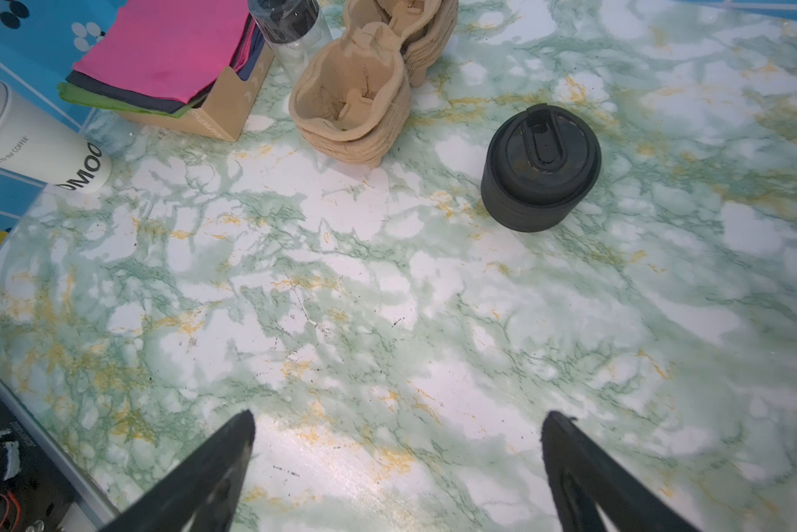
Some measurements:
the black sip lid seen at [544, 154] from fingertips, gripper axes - right: 12 cm, up: 5 cm, forward: 18 cm
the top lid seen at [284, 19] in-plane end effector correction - left: 10 cm, up: 15 cm
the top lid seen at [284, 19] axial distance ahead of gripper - 27 cm
